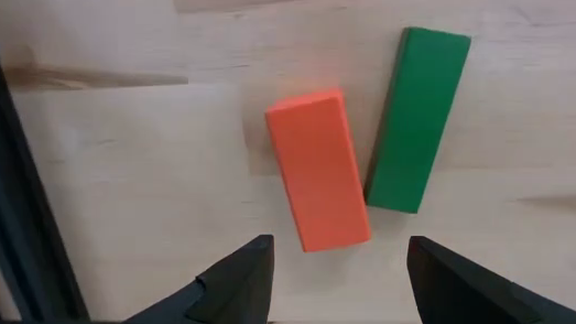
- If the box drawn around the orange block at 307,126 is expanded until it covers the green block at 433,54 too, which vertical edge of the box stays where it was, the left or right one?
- Left
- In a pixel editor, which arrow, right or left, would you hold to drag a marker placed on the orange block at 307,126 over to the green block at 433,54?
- Right
